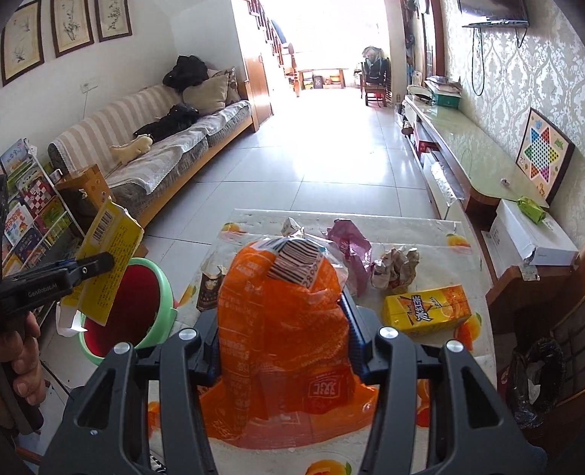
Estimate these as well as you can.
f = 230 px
Q: I'd like the distance from the camera to the point at (x=142, y=308).
A: ~471 millimetres.
Q: Less than 160 millimetres from the camera: is that where the point at (x=211, y=302) is? True or false?
A: False.
Q: checking depth order, the point at (x=450, y=254) or the point at (x=228, y=393) nearer the camera?
A: The point at (x=228, y=393).
Q: How far is the point at (x=375, y=143) from where the picture was taken?
A: ~1767 millimetres.
Q: Give me the range from the camera to the point at (x=333, y=274).
A: ~101 millimetres.
Q: Give an estimate of the distance between the point at (x=211, y=302) and the point at (x=228, y=393).
A: ~301 millimetres.
Q: how far away is the point at (x=450, y=254) from the point at (x=333, y=274)
A: ~382 millimetres.
